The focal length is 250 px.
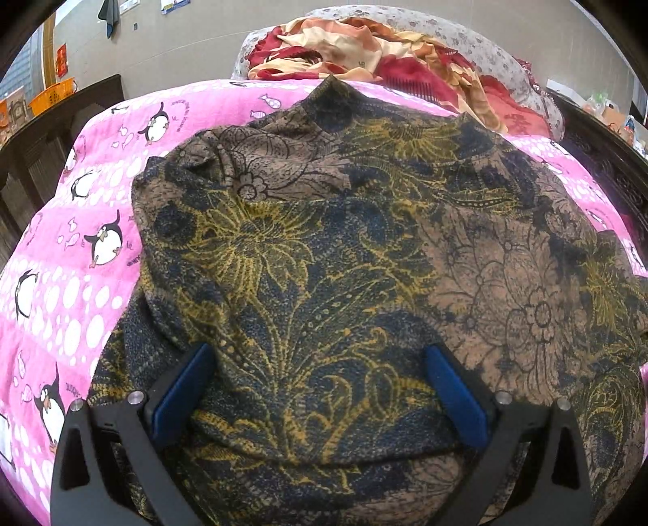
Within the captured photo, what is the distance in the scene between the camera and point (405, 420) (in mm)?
82

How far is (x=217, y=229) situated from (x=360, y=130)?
0.13 meters

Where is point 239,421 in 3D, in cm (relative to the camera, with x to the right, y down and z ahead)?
(-3.3, 6.0, 8.3)

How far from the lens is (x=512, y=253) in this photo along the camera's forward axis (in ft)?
0.43

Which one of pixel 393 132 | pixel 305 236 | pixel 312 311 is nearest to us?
pixel 312 311

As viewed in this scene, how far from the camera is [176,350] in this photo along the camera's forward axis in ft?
0.31

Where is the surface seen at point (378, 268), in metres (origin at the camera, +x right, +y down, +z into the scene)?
(0.030, -0.001, 0.127)

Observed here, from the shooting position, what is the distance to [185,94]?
0.19 metres

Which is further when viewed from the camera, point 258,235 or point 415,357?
point 258,235

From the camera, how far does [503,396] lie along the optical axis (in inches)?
2.43

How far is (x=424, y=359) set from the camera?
0.326 ft

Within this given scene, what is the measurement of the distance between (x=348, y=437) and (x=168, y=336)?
8.7 centimetres

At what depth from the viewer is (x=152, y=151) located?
18.0cm

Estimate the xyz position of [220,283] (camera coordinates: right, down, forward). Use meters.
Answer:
(-0.052, 0.007, 0.121)

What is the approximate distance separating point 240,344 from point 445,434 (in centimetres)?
9.7

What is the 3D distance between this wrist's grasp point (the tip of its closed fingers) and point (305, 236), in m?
0.06

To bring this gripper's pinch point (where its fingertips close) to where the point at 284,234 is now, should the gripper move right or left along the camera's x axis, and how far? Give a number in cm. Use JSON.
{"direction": "left", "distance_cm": 2.1}

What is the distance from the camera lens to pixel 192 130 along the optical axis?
7.03 inches

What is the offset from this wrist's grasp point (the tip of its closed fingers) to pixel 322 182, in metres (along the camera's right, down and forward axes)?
(0.001, -0.092, 0.024)

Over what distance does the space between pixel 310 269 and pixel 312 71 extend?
0.41 meters

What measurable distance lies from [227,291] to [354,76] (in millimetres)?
389

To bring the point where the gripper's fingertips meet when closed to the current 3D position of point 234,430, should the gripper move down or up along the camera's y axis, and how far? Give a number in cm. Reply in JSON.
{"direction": "down", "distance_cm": 2.8}

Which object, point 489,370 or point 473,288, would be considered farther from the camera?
point 473,288

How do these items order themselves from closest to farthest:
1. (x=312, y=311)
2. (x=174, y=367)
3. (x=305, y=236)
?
(x=174, y=367)
(x=312, y=311)
(x=305, y=236)

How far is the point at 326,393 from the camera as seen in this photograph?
0.299 ft

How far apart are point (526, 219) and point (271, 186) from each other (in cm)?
19.7
